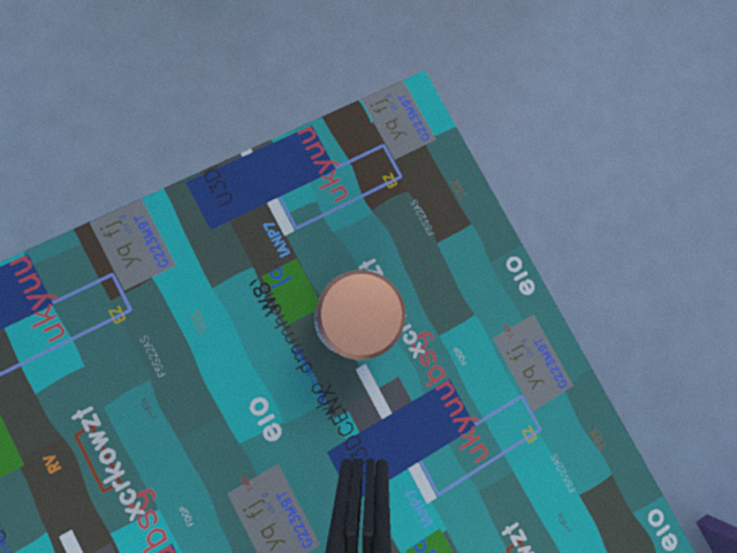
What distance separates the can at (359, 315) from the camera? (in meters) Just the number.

0.383

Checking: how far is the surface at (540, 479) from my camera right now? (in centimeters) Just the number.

49.5

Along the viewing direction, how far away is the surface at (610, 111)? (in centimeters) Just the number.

161.6

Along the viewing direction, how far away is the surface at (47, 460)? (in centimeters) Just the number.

43.9

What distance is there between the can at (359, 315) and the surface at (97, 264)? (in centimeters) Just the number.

27.8

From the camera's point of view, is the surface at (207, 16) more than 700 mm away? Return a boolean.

true

